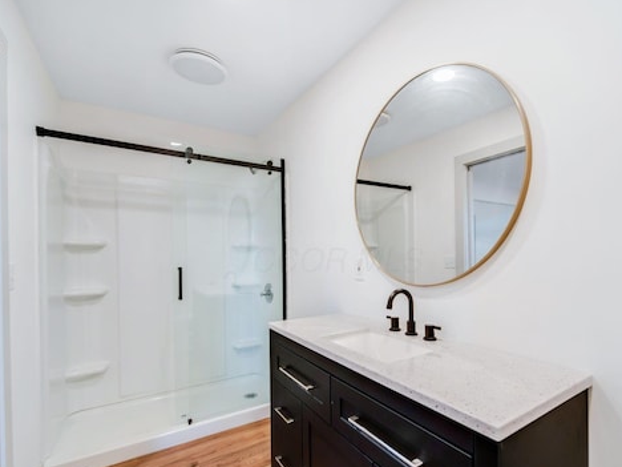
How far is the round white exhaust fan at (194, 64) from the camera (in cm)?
195.2
